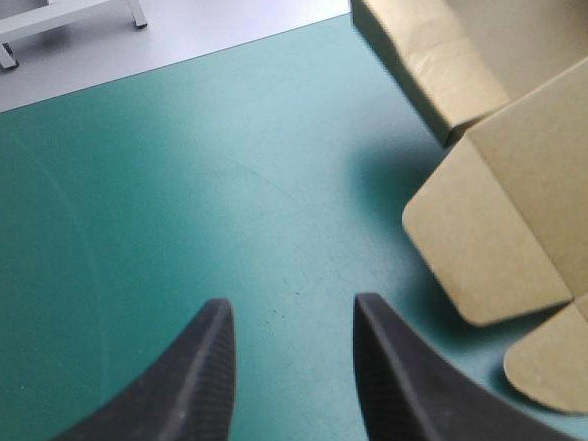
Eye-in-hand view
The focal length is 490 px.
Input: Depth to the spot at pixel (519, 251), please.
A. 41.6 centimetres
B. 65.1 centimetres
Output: A. 41.6 centimetres
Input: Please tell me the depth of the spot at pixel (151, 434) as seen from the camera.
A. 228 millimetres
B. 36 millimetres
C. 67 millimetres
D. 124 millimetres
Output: C. 67 millimetres
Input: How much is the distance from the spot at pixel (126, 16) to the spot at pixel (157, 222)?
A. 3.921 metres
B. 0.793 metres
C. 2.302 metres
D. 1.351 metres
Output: C. 2.302 metres
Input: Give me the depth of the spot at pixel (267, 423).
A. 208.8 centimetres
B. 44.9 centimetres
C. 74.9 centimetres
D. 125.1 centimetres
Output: B. 44.9 centimetres
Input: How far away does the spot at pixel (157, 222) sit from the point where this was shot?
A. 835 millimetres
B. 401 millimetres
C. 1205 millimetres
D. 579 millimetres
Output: D. 579 millimetres
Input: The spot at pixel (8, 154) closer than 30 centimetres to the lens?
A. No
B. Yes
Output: A. No
